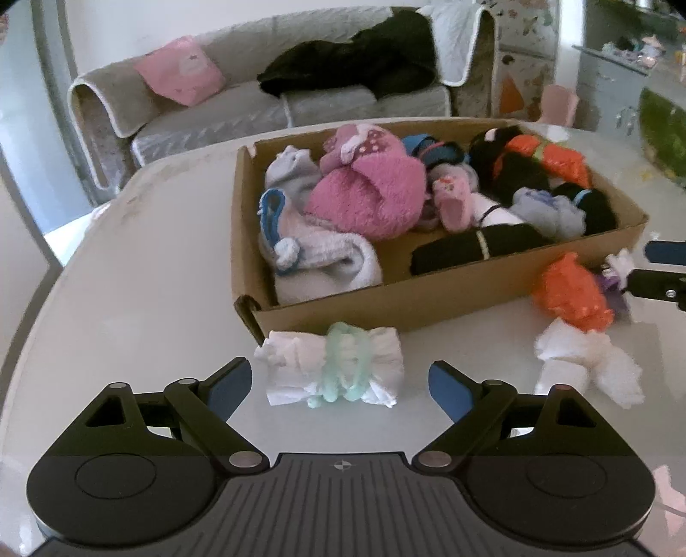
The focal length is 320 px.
The spot at [421, 160]: more than 60 cm from the lens or not?
no
Which object, the spot at [292, 76] or the spot at [220, 99], has more distance to the camera?
spot at [220, 99]
Give the depth of the spot at [526, 128] relative to the camera. In centimetres, please. No need to be exact.
30
